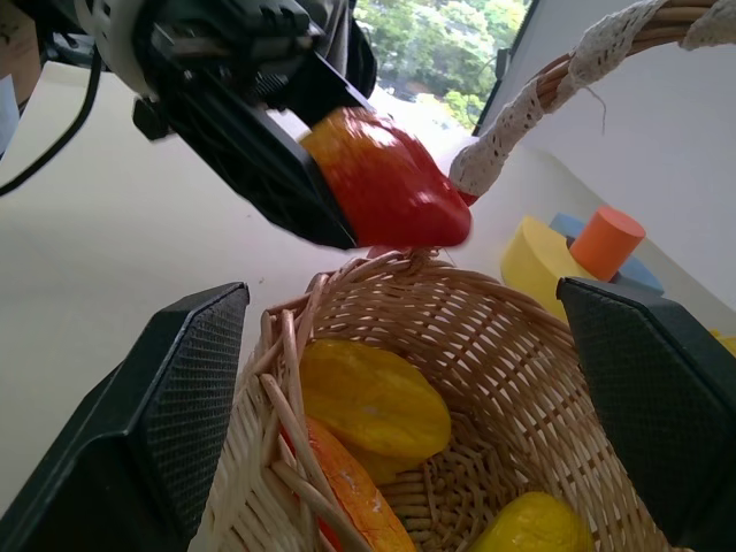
> Looking at this photo, what's the depth of the spot at pixel (432, 507) (millimetres)?
235
> i need the depth for the spot at pixel (704, 510)
(Unit: millimetres)
62
> Which is farther from the spot the photo was taken from, the spot at pixel (584, 262) or the spot at pixel (78, 315)?
spot at pixel (584, 262)
> Is the spot at pixel (219, 38) less than 310 millimeters away from where the picture was taken?
yes
> how about the spot at pixel (271, 512), is it farther than 60 millimeters from the camera
yes
> I need to know if the spot at pixel (579, 512) is closer than 400 millimeters to the camera.
yes
> The spot at pixel (271, 512) from the spot at pixel (584, 262), distance (millimetres)?
386
